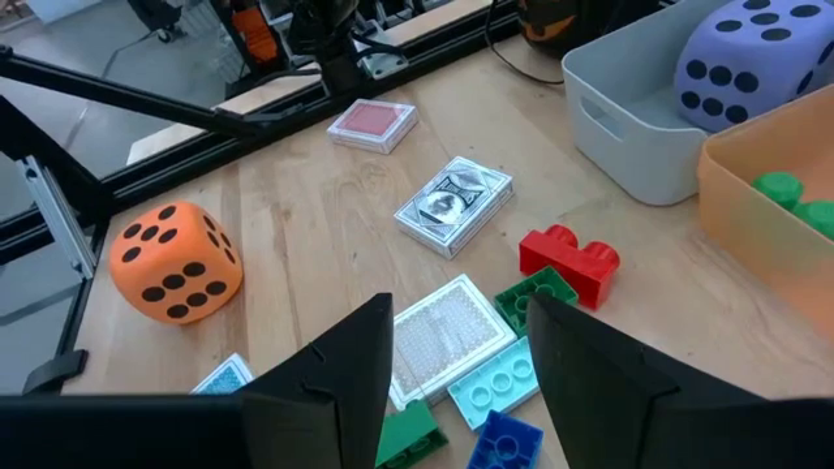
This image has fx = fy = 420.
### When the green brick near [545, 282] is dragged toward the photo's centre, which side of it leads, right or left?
left

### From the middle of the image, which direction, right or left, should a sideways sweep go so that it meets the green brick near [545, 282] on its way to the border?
right

